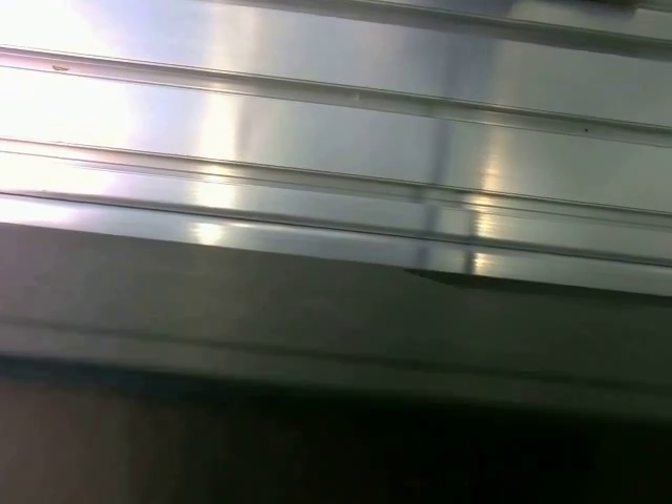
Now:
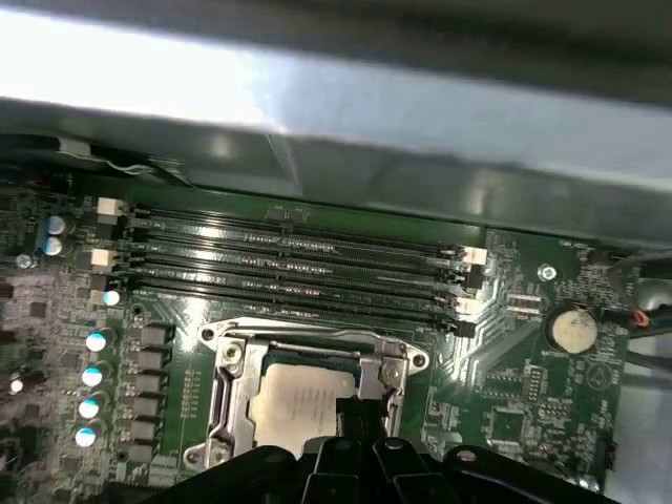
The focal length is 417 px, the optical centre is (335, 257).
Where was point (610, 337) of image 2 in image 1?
out of view
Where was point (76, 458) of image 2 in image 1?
out of view
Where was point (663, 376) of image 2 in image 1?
out of view
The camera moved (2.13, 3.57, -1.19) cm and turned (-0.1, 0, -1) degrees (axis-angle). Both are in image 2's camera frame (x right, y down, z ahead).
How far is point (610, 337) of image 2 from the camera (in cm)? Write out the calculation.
In image 1: out of view, so can't triangulate
Estimated depth ≈ 19.2 cm
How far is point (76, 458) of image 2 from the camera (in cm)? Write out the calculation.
In image 1: out of view, so can't triangulate
Estimated depth ≈ 18.5 cm
